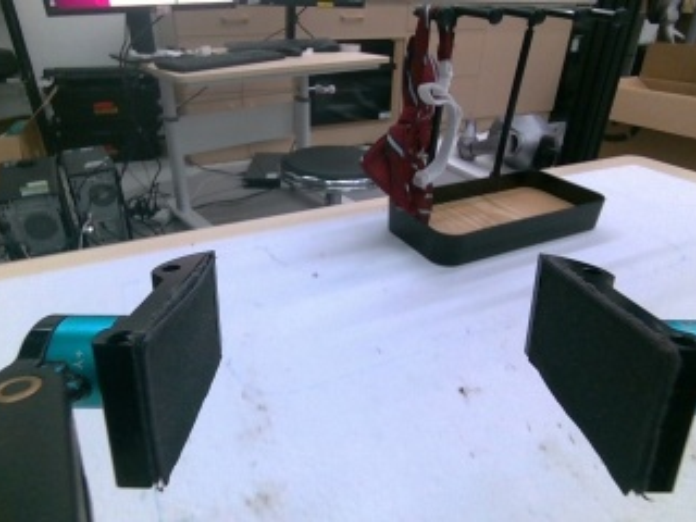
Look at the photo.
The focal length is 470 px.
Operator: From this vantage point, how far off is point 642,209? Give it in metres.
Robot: It's roughly 0.520 m from the lens.
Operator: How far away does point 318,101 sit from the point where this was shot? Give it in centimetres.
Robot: 275.3 cm, roughly.
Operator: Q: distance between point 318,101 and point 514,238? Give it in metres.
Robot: I'd say 2.526 m.
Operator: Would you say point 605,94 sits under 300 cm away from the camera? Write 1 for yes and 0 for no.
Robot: 1
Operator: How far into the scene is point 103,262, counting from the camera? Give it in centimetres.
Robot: 39.4 cm.
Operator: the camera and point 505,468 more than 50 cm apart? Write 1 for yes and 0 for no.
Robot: 0
